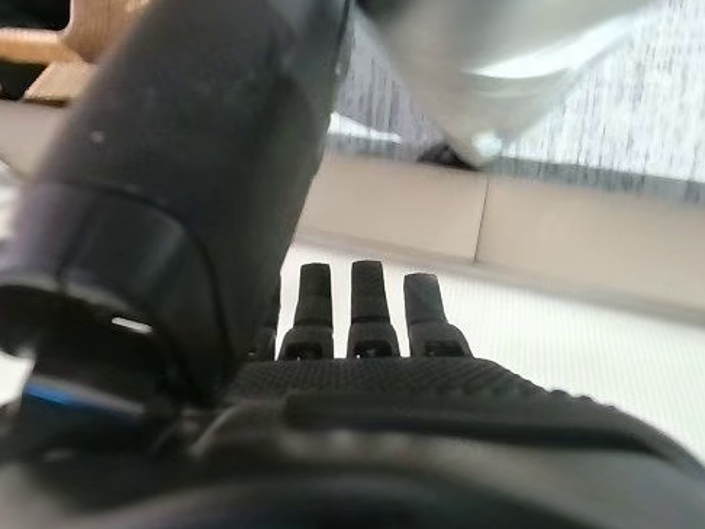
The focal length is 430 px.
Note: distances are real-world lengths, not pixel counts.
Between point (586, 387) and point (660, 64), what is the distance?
1.455ft

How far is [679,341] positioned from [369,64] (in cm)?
48.2

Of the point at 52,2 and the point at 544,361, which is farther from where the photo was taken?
the point at 52,2

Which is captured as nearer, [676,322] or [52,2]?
[676,322]

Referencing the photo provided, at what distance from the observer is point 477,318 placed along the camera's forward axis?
13.13 inches

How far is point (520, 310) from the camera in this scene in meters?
0.34

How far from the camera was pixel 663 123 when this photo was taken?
0.55 meters

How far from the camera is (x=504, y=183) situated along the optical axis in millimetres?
386

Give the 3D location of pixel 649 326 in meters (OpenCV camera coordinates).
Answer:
(0.209, 0.044, 0.336)

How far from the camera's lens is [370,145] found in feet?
2.07

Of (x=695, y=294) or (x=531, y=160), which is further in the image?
(x=531, y=160)

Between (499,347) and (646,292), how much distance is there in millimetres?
148

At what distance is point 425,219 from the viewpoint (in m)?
0.39

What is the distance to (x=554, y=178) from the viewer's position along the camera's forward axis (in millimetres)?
573

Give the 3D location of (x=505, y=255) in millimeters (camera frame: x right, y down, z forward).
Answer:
(127, -8, 383)

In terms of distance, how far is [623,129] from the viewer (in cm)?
55.3

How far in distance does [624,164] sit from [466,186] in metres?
0.29

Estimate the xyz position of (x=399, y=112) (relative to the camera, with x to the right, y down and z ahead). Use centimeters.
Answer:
(6.5, -21.5, 61.8)

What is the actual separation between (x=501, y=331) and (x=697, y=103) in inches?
16.82

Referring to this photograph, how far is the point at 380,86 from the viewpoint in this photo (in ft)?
2.02

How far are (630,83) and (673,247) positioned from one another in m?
0.28
